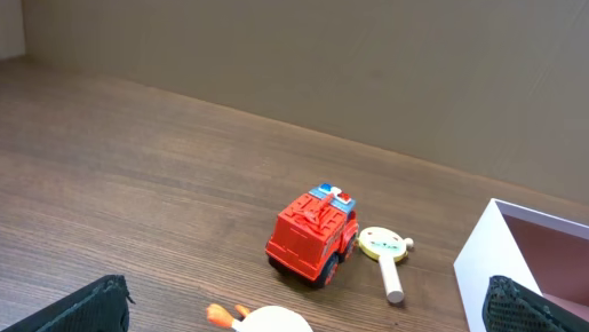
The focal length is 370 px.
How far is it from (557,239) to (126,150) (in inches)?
18.95

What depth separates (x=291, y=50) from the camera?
572 mm

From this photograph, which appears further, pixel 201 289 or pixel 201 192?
pixel 201 192

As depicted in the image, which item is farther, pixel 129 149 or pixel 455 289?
pixel 129 149

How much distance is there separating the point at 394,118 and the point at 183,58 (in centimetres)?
35.5

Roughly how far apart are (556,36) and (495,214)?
0.329 m

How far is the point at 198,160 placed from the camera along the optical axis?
18.58 inches

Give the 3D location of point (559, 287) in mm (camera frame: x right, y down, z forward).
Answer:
(279, 128, 377)

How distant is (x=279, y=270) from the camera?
13.39 inches

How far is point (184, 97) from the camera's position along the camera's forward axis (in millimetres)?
630

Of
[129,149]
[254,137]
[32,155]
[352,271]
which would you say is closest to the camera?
[352,271]

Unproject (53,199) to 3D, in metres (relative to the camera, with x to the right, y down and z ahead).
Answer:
(-0.228, 0.032, 0.358)

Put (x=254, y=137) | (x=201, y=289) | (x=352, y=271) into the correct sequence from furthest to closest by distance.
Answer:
(x=254, y=137)
(x=352, y=271)
(x=201, y=289)

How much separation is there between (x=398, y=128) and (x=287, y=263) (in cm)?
36.3

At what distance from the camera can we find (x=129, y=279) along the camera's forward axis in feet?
0.977

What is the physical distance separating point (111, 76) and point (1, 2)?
0.580ft

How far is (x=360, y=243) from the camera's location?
15.17 inches

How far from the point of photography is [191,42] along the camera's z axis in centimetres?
59.3

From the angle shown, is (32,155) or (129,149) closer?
(32,155)

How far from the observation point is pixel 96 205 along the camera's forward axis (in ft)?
1.194

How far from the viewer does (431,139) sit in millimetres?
601

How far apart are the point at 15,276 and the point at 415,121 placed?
53.1 centimetres

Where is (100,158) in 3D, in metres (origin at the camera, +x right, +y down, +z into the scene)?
(-0.221, -0.009, 0.431)
